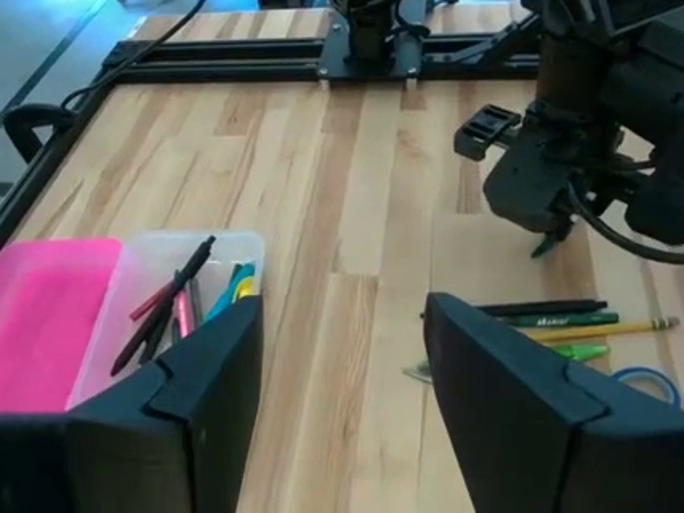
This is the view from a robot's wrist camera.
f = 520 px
- Estimate how much forward motion is left before the fingertips draw level with the green pen at (x=537, y=321). Answer in a sentence.
- In the pointing direction, the distance still to close between the jaws and the green pen at (x=537, y=321) is 26.5 cm.
- Horizontal and vertical move so the jaws point at the yellow pencil? Answer in a sentence.
- To point right at the yellow pencil, I need to shift 27.1 cm right and 14.7 cm down.
- Which way is the green pen at (x=537, y=321), left or right of the gripper jaws? Answer in a sentence.
- To reach the green pen at (x=537, y=321), the hand has to go right.
- how far in front of the tool tip is the yellow pencil, along the approach
Answer in a sentence.
- Along the gripper's pointing direction, the yellow pencil lies ahead of the fingertips by 25.3 cm.
